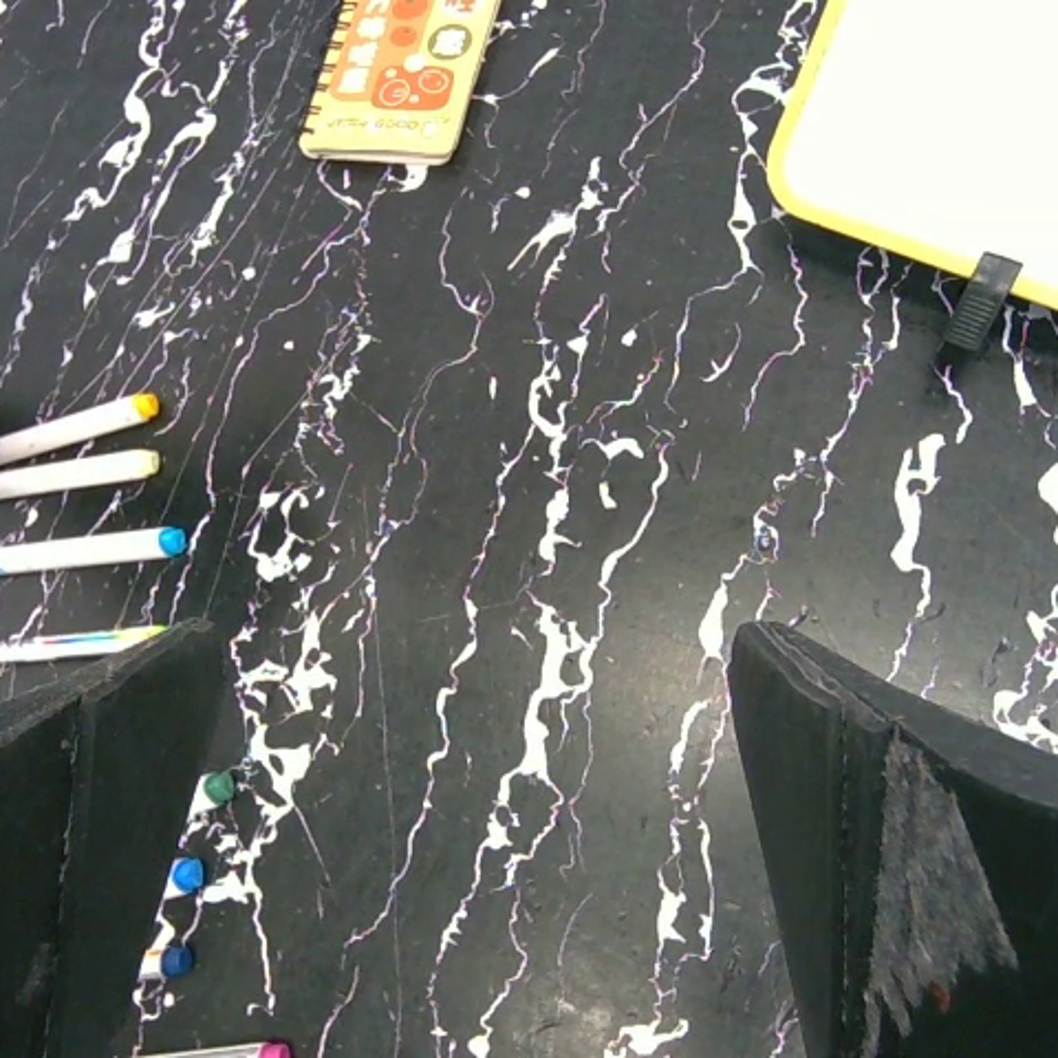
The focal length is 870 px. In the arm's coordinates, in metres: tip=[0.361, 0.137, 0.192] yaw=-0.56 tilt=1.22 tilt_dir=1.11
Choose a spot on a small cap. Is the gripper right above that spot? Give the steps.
Small cap: at (219, 787)
Going straight down, the gripper lands at: (624, 736)
Error right in the picture: about -0.157 m
Error up in the picture: about -0.016 m
Picture right, in the arm's axes = (cos(yaw), sin(yaw)) = (cos(-0.56), sin(-0.56)) = (0.847, -0.531)
Picture up, in the arm's axes = (-sin(yaw), cos(yaw)) = (0.531, 0.847)
Move = error right * picture right + error up * picture up = -0.157 * (0.847, -0.531) + (-0.016) * (0.531, 0.847) = (-0.141, 0.070) m
New position = tip + move = (0.361, 0.137) + (-0.141, 0.070) = (0.220, 0.207) m
Distance to move = sqrt((-0.141)^2 + 0.070^2) = 0.157 m
Lined up (within 0.02 m)? 0.157 >= 0.02, so no
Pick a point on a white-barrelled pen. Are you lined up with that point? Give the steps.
White-barrelled pen: at (115, 468)
Going straight down, the gripper lands at: (624, 736)
Error right in the picture: about -0.222 m
Error up in the picture: about 0.125 m
Picture right, in the arm's axes = (cos(yaw), sin(yaw)) = (cos(-0.56), sin(-0.56)) = (0.847, -0.531)
Picture up, in the arm's axes = (-sin(yaw), cos(yaw)) = (0.531, 0.847)
Move = error right * picture right + error up * picture up = -0.222 * (0.847, -0.531) + 0.125 * (0.531, 0.847) = (-0.122, 0.224) m
New position = tip + move = (0.361, 0.137) + (-0.122, 0.224) = (0.239, 0.361) m
Distance to move = sqrt((-0.122)^2 + 0.224^2) = 0.255 m
Lined up (within 0.02 m)? 0.255 >= 0.02, so no
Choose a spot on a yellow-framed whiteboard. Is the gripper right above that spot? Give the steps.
Yellow-framed whiteboard: at (1045, 133)
Going straight down, the gripper lands at: (624, 736)
Error right in the picture: about 0.155 m
Error up in the picture: about 0.179 m
Picture right, in the arm's axes = (cos(yaw), sin(yaw)) = (cos(-0.56), sin(-0.56)) = (0.847, -0.531)
Picture up, in the arm's axes = (-sin(yaw), cos(yaw)) = (0.531, 0.847)
Move = error right * picture right + error up * picture up = 0.155 * (0.847, -0.531) + 0.179 * (0.531, 0.847) = (0.226, 0.069) m
New position = tip + move = (0.361, 0.137) + (0.226, 0.069) = (0.587, 0.206) m
Distance to move = sqrt(0.226^2 + 0.069^2) = 0.236 m
Lined up (within 0.02 m)? 0.236 >= 0.02, so no
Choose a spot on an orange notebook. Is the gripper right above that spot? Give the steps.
Orange notebook: at (400, 71)
Going straight down, the gripper lands at: (624, 736)
Error right in the picture: about -0.088 m
Error up in the picture: about 0.308 m
Picture right, in the arm's axes = (cos(yaw), sin(yaw)) = (cos(-0.56), sin(-0.56)) = (0.847, -0.531)
Picture up, in the arm's axes = (-sin(yaw), cos(yaw)) = (0.531, 0.847)
Move = error right * picture right + error up * picture up = -0.088 * (0.847, -0.531) + 0.308 * (0.531, 0.847) = (0.089, 0.308) m
New position = tip + move = (0.361, 0.137) + (0.089, 0.308) = (0.450, 0.445) m
Distance to move = sqrt(0.089^2 + 0.308^2) = 0.321 m
Lined up (within 0.02 m)? 0.321 >= 0.02, so no
